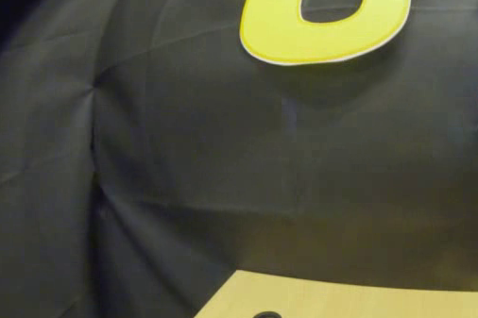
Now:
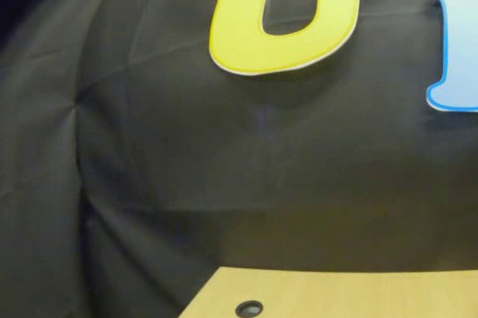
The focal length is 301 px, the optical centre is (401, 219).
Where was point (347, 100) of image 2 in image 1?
[393, 100]
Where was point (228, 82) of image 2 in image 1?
[259, 73]
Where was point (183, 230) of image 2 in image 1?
[201, 229]
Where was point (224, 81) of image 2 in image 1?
[254, 71]
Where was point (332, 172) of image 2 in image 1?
[371, 179]
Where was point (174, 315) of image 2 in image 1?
out of view
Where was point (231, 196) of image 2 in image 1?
[256, 198]
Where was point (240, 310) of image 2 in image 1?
out of view
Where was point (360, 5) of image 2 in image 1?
out of view
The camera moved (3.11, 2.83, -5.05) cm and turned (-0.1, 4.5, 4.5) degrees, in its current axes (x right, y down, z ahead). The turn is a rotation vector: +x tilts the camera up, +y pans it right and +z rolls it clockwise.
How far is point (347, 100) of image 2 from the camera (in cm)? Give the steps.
In image 1: (393, 100)
Lens distortion: too large to triangulate
Estimated depth ≈ 46.7 cm
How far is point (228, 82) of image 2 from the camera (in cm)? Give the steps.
In image 1: (259, 73)
Lens distortion: too large to triangulate
Estimated depth ≈ 42.9 cm
